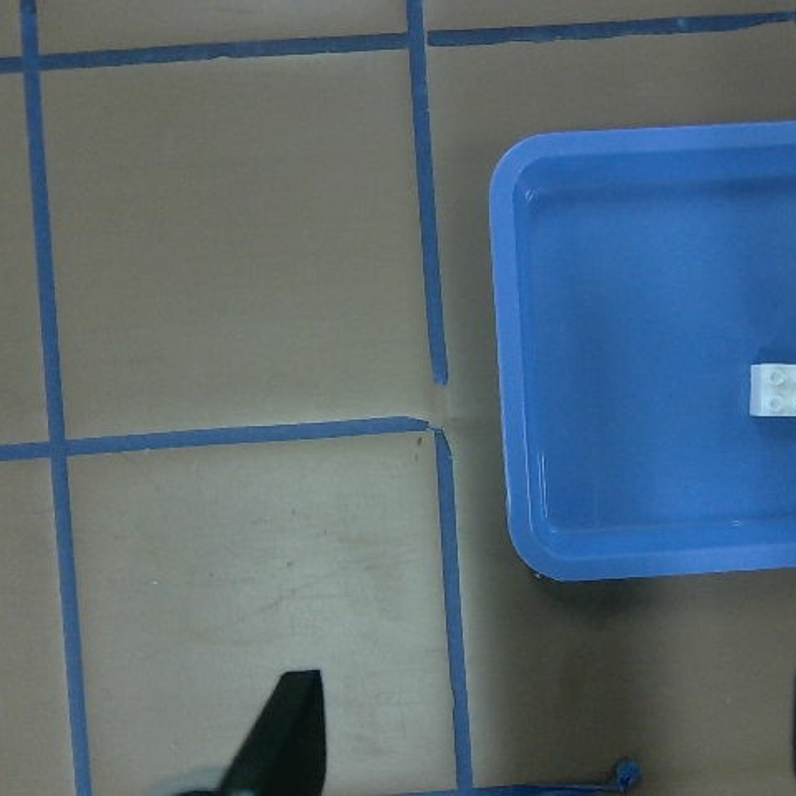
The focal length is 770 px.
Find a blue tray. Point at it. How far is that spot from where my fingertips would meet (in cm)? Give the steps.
Where the fingertips would meet: at (563, 677), depth ≈ 16.0 cm
Blue tray: at (670, 257), depth ≈ 49.1 cm
Ahead = object depth − fingertip depth = 49.1 − 16.0 = 33.1 cm
Right of the fingertips ≈ 9.4 cm
Down from the fingertips ≈ -14.9 cm
Total distance = √(ahead² + right² + down²) = √(33.1² + 9.4² + (-14.9)²) = 37.5 cm
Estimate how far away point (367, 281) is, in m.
0.489
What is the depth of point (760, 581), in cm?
49.5
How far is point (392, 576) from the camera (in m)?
0.491
